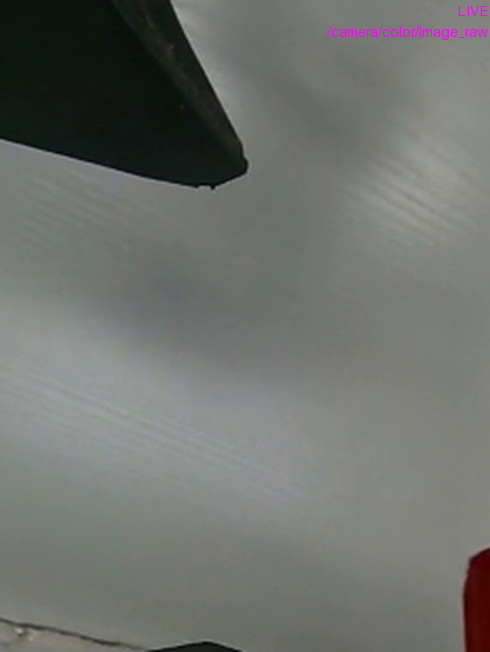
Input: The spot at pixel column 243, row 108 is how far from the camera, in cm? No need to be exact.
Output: 36
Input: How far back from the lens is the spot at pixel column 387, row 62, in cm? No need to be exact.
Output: 37
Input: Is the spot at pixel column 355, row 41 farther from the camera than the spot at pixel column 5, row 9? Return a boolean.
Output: true
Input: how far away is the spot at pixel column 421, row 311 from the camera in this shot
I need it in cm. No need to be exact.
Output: 42
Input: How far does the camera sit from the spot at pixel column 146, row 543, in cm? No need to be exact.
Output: 43
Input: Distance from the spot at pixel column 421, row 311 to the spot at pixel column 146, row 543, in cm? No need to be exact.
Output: 18
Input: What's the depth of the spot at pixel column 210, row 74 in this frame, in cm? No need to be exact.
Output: 35
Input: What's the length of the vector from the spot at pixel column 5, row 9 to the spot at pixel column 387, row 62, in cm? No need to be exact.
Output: 29
